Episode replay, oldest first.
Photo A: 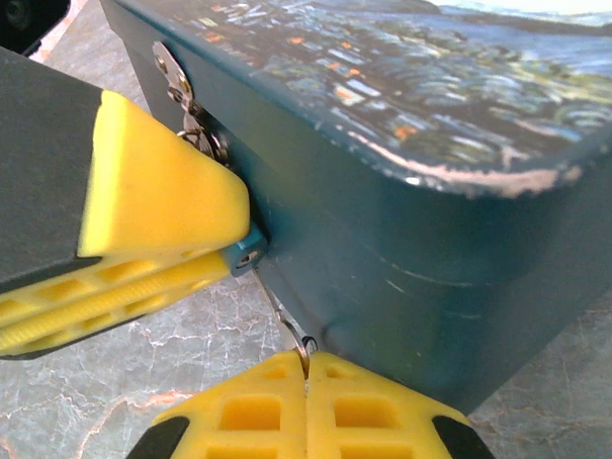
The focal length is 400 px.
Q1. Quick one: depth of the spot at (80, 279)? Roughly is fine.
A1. 8 cm

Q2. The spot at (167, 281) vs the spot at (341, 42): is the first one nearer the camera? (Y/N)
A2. N

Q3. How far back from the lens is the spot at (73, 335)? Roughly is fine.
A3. 11 cm

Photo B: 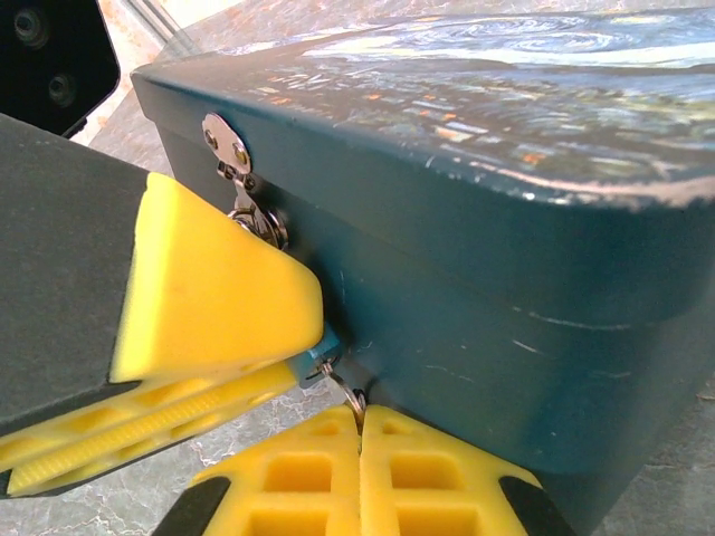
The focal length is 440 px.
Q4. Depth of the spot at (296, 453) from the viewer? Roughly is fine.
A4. 7 cm

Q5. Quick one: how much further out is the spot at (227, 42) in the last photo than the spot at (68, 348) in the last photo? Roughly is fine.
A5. 47 cm

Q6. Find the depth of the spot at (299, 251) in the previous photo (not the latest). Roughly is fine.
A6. 9 cm

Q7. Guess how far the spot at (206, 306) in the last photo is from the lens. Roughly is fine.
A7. 7 cm

